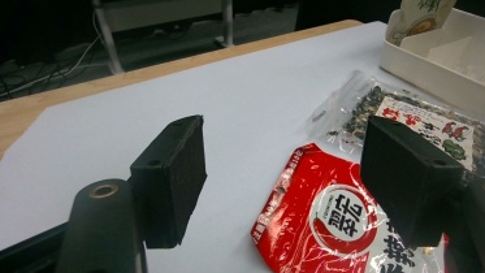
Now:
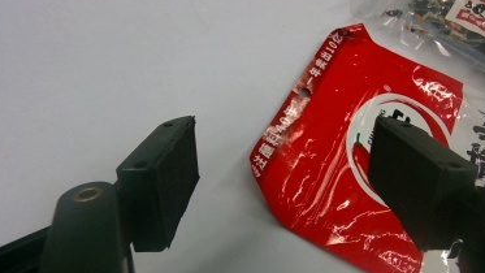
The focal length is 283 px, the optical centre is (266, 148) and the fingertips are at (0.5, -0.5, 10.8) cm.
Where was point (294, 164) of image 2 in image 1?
[278, 235]
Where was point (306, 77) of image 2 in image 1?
[281, 180]
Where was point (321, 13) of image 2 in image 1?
[288, 136]
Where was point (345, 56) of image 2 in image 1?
[305, 163]
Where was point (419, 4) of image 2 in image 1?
[349, 125]
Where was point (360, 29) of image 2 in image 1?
[313, 146]
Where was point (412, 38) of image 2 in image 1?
[347, 147]
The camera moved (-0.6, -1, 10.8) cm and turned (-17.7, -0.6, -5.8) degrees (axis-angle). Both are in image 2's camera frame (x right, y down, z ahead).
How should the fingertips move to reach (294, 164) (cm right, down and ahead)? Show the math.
Match in image 1: (278, 235)
Lens distortion: small
Without the rotation = (278, 235) rotated by (17.7, 0.6, 5.8) degrees = (276, 146)
Shift in x = 276 - 294 = -18 px
Pixels from centre = 276 - 266 = 10 px
Depth = (focal length × move right - pixels from centre × move ahead) / shift = (283 × (-0.6) - 10 × 10.8) / (-18) = (-169.8 - 108) / (-18) = -277.8 / (-18) = 15.4 cm
Right of the camera = (x - centre x) × depth / focal length = (294 - 266) × 15.4 / 283 = 1.5 cm
Down from the camera = (y - centre y) × depth / focal length = (164 - 148) × 15.4 / 283 = 0.9 cm
From the fingertips = (right, down, depth) - fingertips = (1.5, 0.9, 15.4) - (0.5, -0.5, 10.8) = (1.0, 1.4, 4.6) cm
If I closed now, would that point be between the fingertips? no
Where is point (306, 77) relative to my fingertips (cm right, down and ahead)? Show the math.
Match in image 1: (281, 180)
Lens distortion: small
Without the rotation = (281, 180) rotated by (17.7, 0.6, 5.8) degrees = (285, 93)
Shift in x = 285 - 306 = -21 px
Pixels from centre = 285 - 266 = 19 px
Depth = (focal length × move right - pixels from centre × move ahead) / shift = (283 × (-0.6) - 19 × 10.8) / (-21) = (-169.8 - 205.2) / (-21) = -375 / (-21) = 17.9 cm
Right of the camera = (x - centre x) × depth / focal length = (306 - 266) × 17.9 / 283 = 2.5 cm
Down from the camera = (y - centre y) × depth / focal length = (77 - 148) × 17.9 / 283 = -4.5 cm
From the fingertips = (right, down, depth) - fingertips = (2.5, -4.5, 17.9) - (0.5, -0.5, 10.8) = (2.0, -4.0, 7.1) cm
If I closed now, would that point be between the fingertips? no
